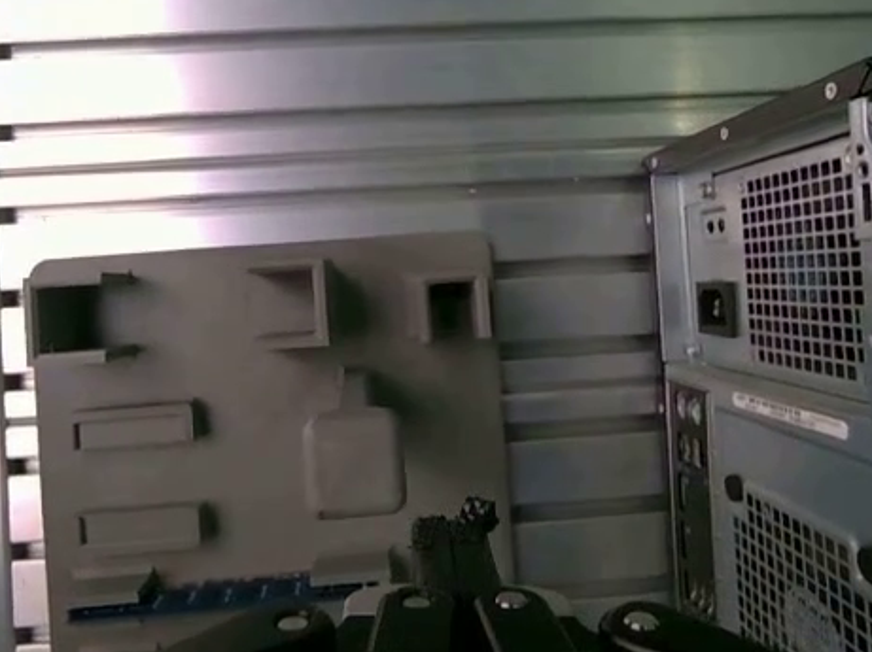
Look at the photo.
Q1. Which has the larger depth value, the grey holder near (233, 380) or the square block near (352, 463)?
A1. The grey holder.

Q2. Planning a pinch grasp: is the square block near (352, 463) narrower than the 15 millimetres finger gap?
A2. No.

Q3. Between the ribbed metal desk near (369, 40) and the open computer case near (821, 395), which is at greater depth?
A3. The ribbed metal desk.

